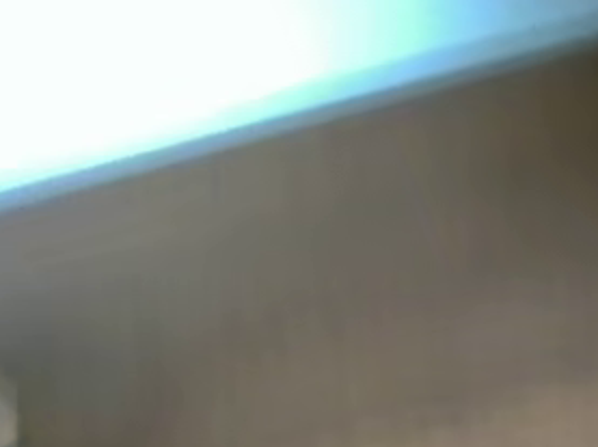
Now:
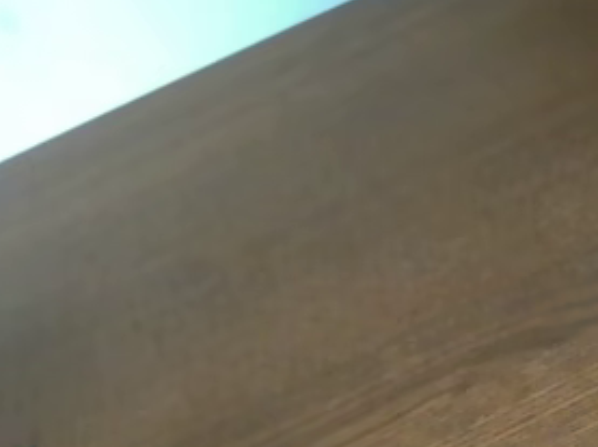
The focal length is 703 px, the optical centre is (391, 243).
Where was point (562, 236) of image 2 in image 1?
[466, 361]
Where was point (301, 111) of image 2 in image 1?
[306, 208]
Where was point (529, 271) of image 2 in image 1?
[443, 381]
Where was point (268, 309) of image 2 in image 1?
[280, 372]
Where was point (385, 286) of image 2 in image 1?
[355, 371]
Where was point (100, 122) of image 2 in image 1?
[144, 167]
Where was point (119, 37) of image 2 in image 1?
[171, 109]
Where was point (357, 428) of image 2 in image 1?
out of view
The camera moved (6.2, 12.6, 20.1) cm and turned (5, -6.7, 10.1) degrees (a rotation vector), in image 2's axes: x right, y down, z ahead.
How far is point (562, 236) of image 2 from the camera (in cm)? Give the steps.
Same point in image 1: (466, 361)
Lens distortion: small
Without the rotation = (466, 361) rotated by (-5, 6.7, -10.1) degrees = (578, 405)
Disparity in y = 405 − 236 = 169 px
Pixels from centre = 405 − 243 = 162 px
Depth = (focal length × move down − pixels from centre × move ahead) / disparity = (703 × 12.6 − 162 × 20.1) / 169 = (8857.8 − 3256.2) / 169 = 5601.6 / 169 = 33.1 cm
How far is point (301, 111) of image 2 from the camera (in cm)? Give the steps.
Same point in image 1: (306, 208)
Lens distortion: small
Without the rotation = (306, 208) rotated by (-5, 6.7, -10.1) degrees = (389, 277)
Disparity in y = 277 − 111 = 166 px
Pixels from centre = 277 − 243 = 34 px
Depth = (focal length × move down − pixels from centre × move ahead) / disparity = (703 × 12.6 − 34 × 20.1) / 166 = (8857.8 − 683.4) / 166 = 8174.4 / 166 = 49.2 cm
